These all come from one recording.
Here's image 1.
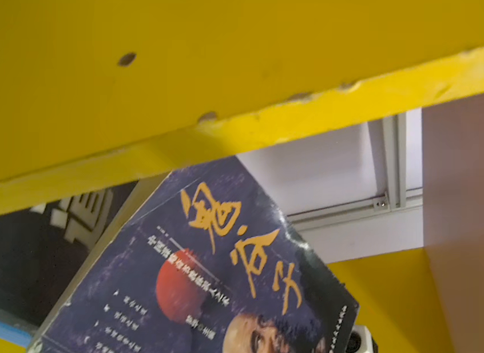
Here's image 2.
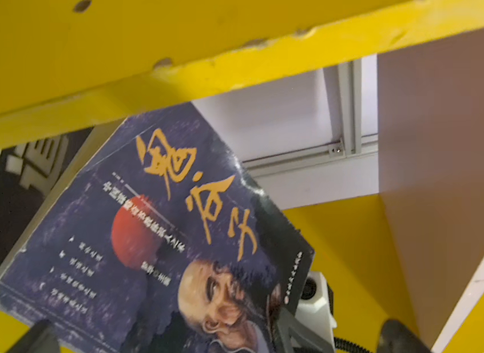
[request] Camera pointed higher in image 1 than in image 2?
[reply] Yes
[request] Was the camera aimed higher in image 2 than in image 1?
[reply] No
